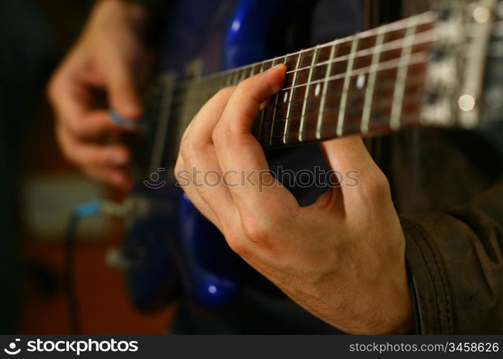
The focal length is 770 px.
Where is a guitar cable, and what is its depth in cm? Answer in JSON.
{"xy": [71, 247], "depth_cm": 85.6}
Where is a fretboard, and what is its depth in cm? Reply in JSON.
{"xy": [336, 85], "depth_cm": 38.6}
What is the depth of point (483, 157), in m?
0.45
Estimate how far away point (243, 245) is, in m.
0.44
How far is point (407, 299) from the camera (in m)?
0.44
